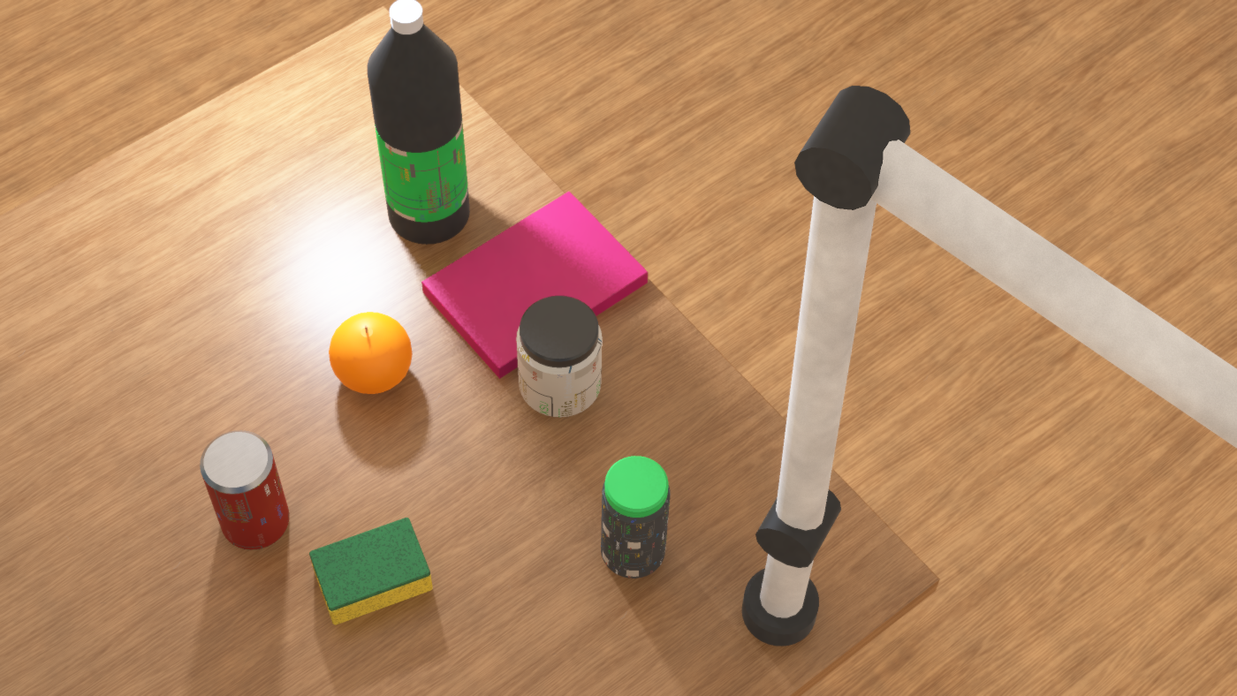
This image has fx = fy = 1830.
Query: The jar at (634,517) and the point at (1161,331): which of them is farther from the lens?
Result: jar at (634,517)
Query: The sponge at (371,571) to the bottle at (419,129), how far (m)? Leave out the unit.
Result: 0.43
Query: How far is the point at (984,591) from me, looking through this camera (m)? Leave out the unit.
Result: 2.52
Query: Work out whether the sponge at (371,571) or the point at (1012,664) is the more distant one.
Result: point at (1012,664)
Query: Which is more close to camera, the point at (757,245) or the bottle at (419,129)?
Result: bottle at (419,129)
Query: Give me the depth of the can at (245,489). Answer in m. Leave out the unit.
Result: 1.65
Query: What depth would a depth sensor at the camera report for the point at (458,154) (m)? Leave out the unit.
Result: 1.86
